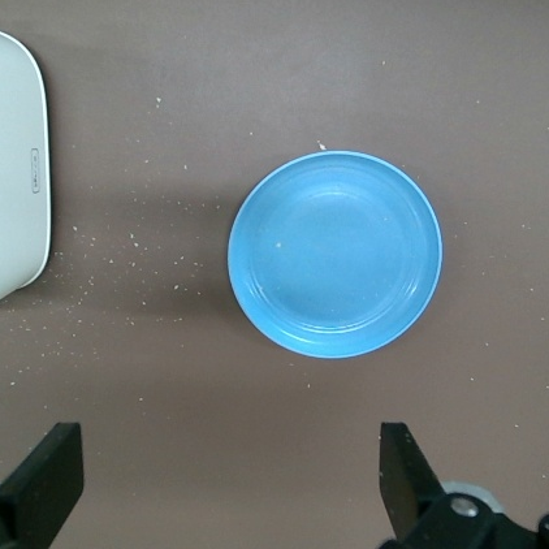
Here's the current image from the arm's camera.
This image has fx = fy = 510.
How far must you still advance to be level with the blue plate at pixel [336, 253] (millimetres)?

324

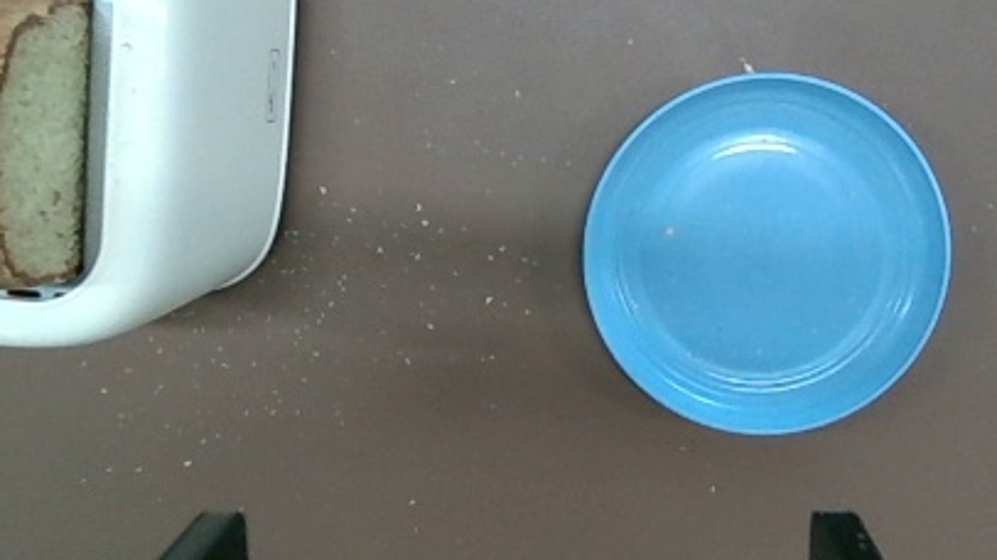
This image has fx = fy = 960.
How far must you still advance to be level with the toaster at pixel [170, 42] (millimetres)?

217

